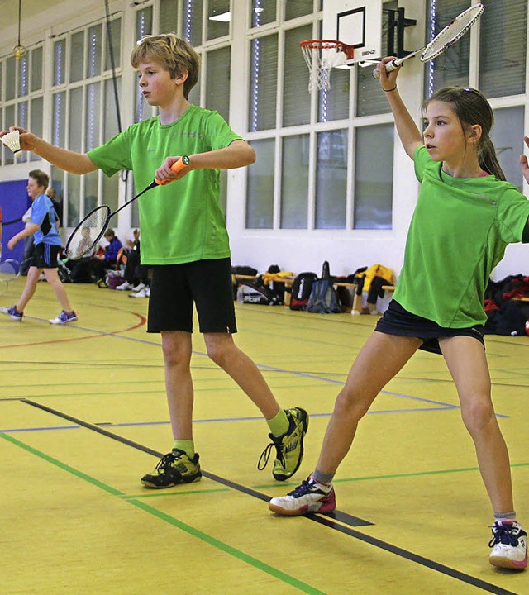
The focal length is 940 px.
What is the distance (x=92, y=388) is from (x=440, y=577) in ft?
13.3

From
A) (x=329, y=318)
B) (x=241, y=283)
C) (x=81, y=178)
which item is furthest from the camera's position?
(x=81, y=178)

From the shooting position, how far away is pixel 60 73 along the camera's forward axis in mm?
26125

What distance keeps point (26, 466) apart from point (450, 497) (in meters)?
1.85

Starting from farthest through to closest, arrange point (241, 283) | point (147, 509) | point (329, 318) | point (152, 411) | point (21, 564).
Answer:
point (241, 283) > point (329, 318) > point (152, 411) > point (147, 509) > point (21, 564)

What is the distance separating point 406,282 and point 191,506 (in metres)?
1.20

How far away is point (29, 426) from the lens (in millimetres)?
5129

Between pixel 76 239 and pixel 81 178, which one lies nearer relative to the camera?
pixel 76 239

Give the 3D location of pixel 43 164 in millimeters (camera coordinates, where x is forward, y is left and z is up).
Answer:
(26594, 6262, 3781)

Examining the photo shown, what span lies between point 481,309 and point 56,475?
197 centimetres

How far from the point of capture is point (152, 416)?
217 inches

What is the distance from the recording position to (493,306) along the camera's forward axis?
12.6 meters

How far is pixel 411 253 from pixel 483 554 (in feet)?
3.47

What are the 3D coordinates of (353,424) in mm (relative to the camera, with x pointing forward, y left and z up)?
(3482, -330, -471)

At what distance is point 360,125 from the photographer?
52.5 ft

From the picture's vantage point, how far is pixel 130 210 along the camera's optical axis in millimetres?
22797

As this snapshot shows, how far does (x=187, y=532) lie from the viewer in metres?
3.27

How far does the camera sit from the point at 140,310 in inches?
576

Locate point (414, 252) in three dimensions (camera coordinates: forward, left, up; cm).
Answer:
(333, -53, 16)

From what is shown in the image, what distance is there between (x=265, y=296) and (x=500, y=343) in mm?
6342

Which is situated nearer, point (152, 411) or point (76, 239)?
point (76, 239)

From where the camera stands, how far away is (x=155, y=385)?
679cm
